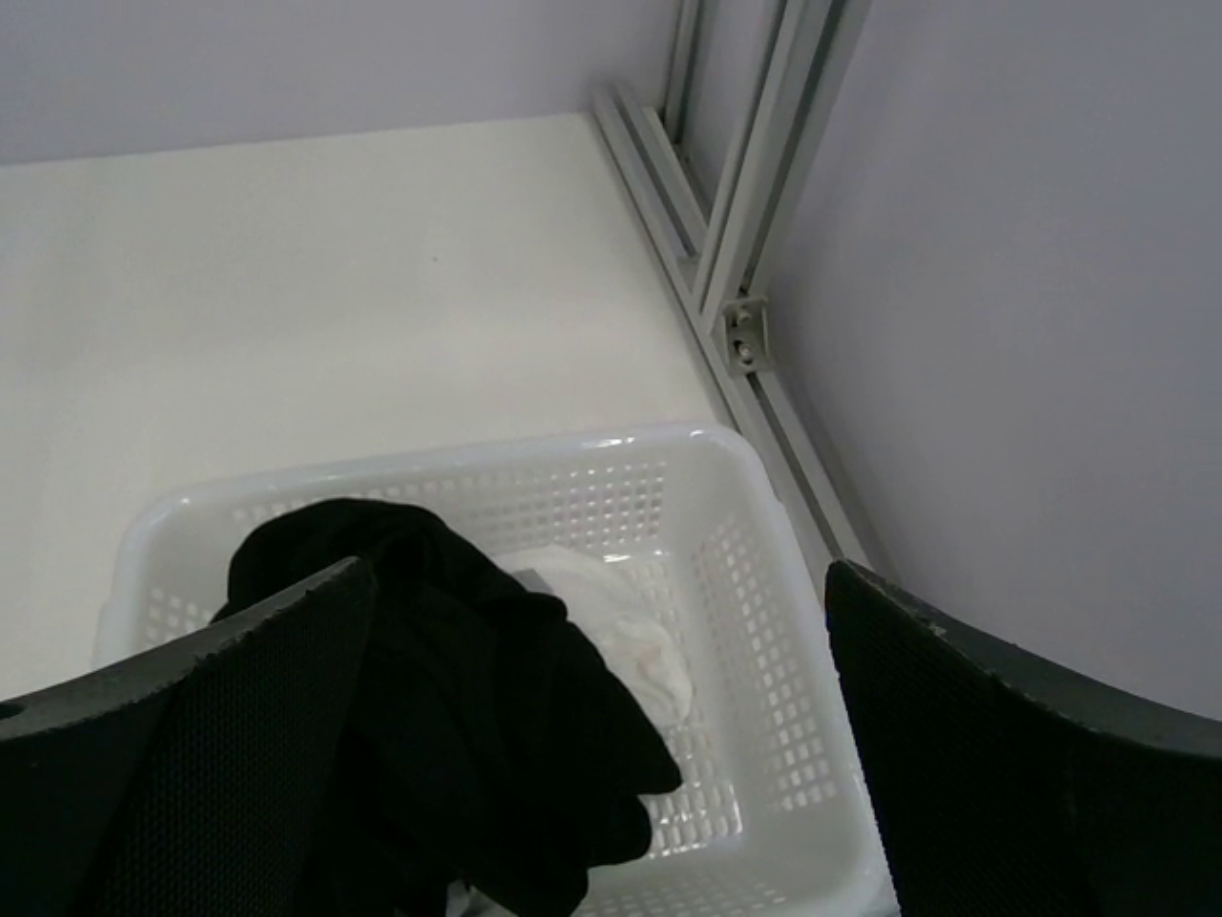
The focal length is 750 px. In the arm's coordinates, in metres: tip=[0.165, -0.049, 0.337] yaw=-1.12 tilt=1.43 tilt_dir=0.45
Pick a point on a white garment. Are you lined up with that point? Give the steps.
White garment: at (608, 606)
Spot straight below the gripper: (564, 769)
Error right in the image ≈ 0.025 m
Error up in the image ≈ 0.110 m
Image right, in the arm's axes = (cos(yaw), sin(yaw)) = (cos(-1.12), sin(-1.12)) = (0.436, -0.900)
Image up, in the arm's axes = (-sin(yaw), cos(yaw)) = (0.900, 0.436)
Move = error right × image right + error up × image up = 0.025 × (0.436, -0.900) + 0.110 × (0.900, 0.436) = (0.110, 0.025) m
New position = tip + move = (0.165, -0.049) + (0.110, 0.025) = (0.275, -0.024) m
Distance to move = √(0.110² + 0.025²) = 0.113 m
Lined up (within 0.02 m)? 0.113 ≥ 0.02, so no
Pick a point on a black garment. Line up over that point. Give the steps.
Black garment: at (499, 755)
Spot straight below the gripper: (564, 769)
Error right in the image ≈ -0.028 m
Error up in the image ≈ -0.001 m
Image right, in the arm's axes = (cos(yaw), sin(yaw)) = (cos(-1.12), sin(-1.12)) = (0.436, -0.900)
Image up, in the arm's axes = (-sin(yaw), cos(yaw)) = (0.900, 0.436)
Move = error right × image right + error up × image up = -0.028 × (0.436, -0.900) + (-0.001) × (0.900, 0.436) = (-0.013, 0.025) m
New position = tip + move = (0.165, -0.049) + (-0.013, 0.025) = (0.152, -0.024) m
Distance to move = √((-0.013)² + 0.025²) = 0.028 m
Lined up before moving (within 0.02 m)? 0.028 ≥ 0.02, so no
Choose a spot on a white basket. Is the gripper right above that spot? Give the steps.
White basket: at (766, 831)
Spot straight below the gripper: (564, 769)
Error right in the image ≈ 0.111 m
Error up in the image ≈ -0.017 m
Image right, in the arm's axes = (cos(yaw), sin(yaw)) = (cos(-1.12), sin(-1.12)) = (0.436, -0.900)
Image up, in the arm's axes = (-sin(yaw), cos(yaw)) = (0.900, 0.436)
Move = error right × image right + error up × image up = 0.111 × (0.436, -0.900) + (-0.017) × (0.900, 0.436) = (0.033, -0.107) m
New position = tip + move = (0.165, -0.049) + (0.033, -0.107) = (0.198, -0.156) m
Distance to move = √(0.033² + (-0.107)²) = 0.112 m
Lined up (within 0.02 m)? 0.112 ≥ 0.02, so no
